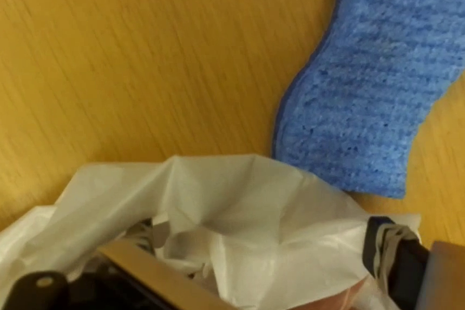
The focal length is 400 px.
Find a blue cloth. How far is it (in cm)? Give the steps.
Location: (378, 95)
Edges: (322, 36), (443, 95)
Size in pixels = sqrt((443 - 322)**2 + (95 - 36)**2) = 135 px
Real size ~ 6.0 cm
Depth = focal length * real size / size in pixels = 400 * 6.0 / 135 = 17.8 cm
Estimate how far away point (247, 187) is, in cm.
19.1
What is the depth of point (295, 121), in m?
0.183
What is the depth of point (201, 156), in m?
0.199
